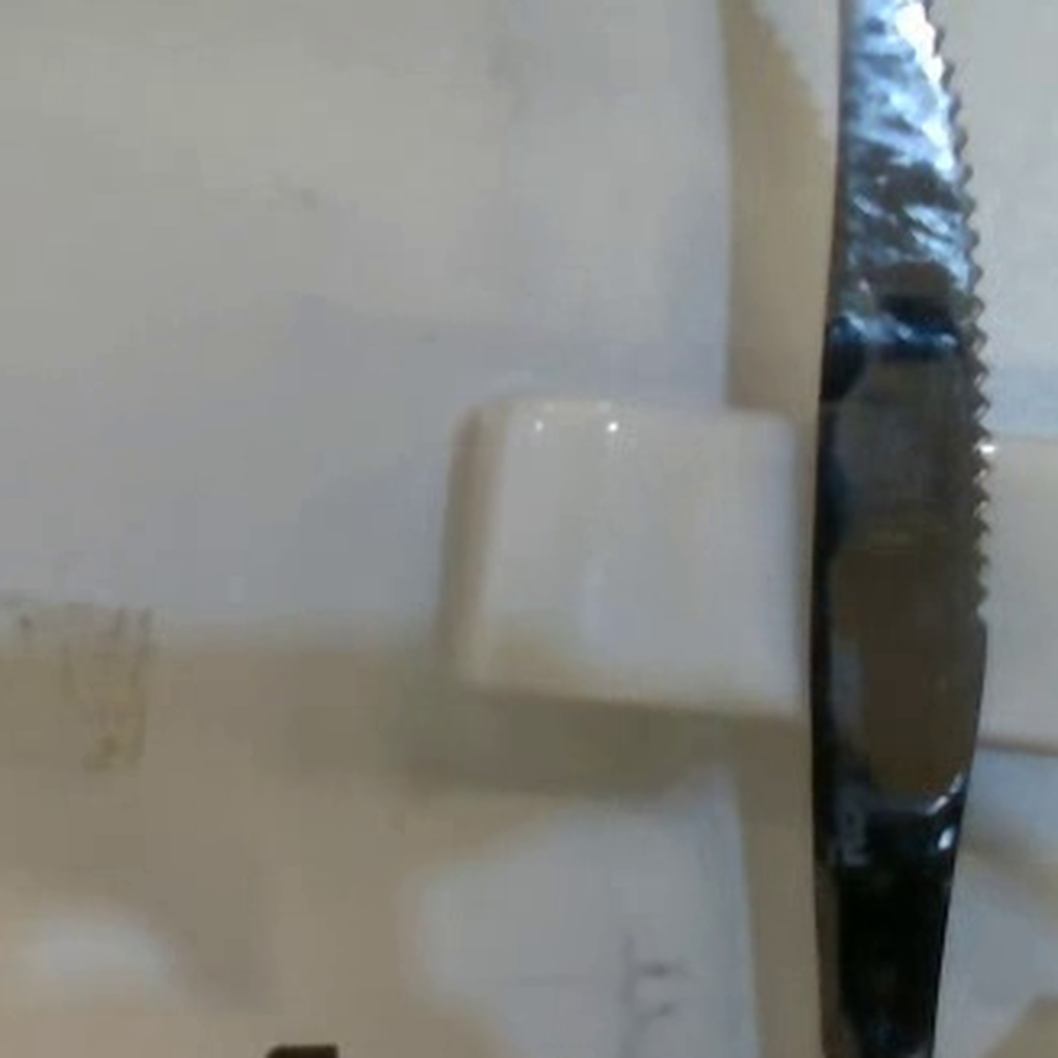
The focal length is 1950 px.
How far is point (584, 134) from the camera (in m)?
0.212
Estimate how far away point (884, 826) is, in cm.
20.1
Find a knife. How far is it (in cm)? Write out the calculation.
Location: (897, 668)
Opposite edges: (813, 695), (978, 695)
Size in the image = 978 − 813 = 165 px
Physical size ≈ 1.6 cm
Depth = focal length × physical size ÷ size in the image = 1950 × 1.6 ÷ 165 = 18.9 cm
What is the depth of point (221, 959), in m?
0.224
